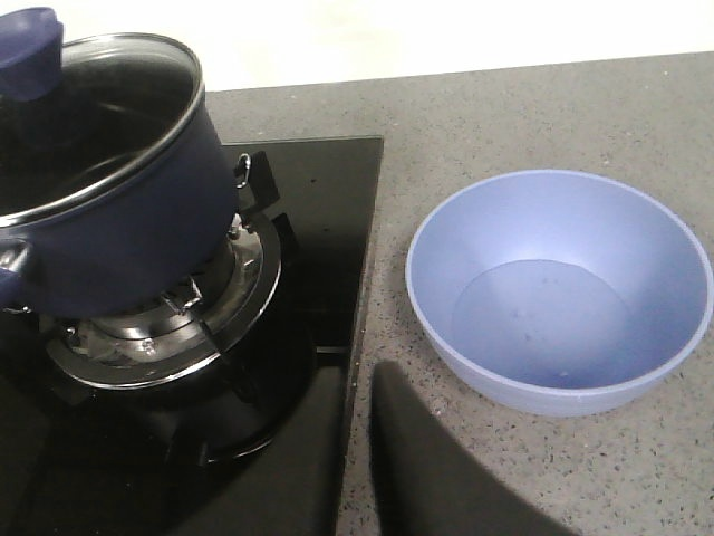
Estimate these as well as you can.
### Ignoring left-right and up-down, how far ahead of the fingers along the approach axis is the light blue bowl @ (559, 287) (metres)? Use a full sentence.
The approach-axis offset between the TCP and the light blue bowl @ (559, 287) is 0.223 metres.

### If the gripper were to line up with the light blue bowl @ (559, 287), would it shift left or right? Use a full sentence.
To center on the light blue bowl @ (559, 287), the arm must translate right.

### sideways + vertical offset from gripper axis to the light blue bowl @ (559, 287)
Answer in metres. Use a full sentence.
It's 0.130 metres right and 0.072 metres down in the gripper's frame.

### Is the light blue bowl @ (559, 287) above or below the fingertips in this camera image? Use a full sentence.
The light blue bowl @ (559, 287) appears above the fingertips in the camera image.

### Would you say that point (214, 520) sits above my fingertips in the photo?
No.

